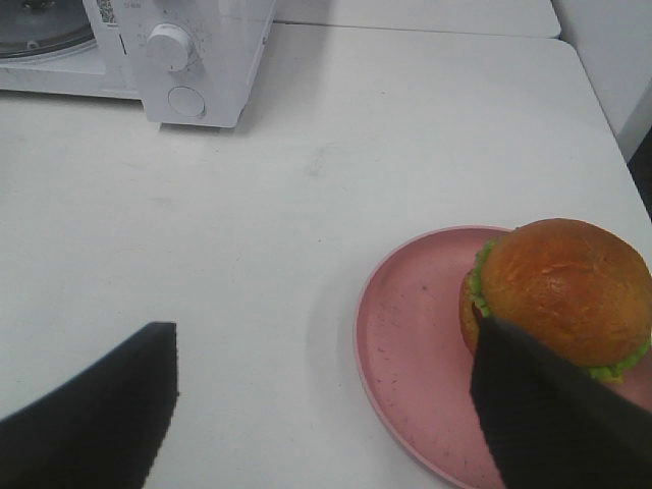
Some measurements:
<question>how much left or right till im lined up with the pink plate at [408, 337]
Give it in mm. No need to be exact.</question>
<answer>67 right</answer>
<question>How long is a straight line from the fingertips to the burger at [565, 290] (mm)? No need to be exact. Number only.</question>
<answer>223</answer>
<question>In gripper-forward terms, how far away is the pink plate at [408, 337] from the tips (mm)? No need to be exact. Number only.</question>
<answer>225</answer>
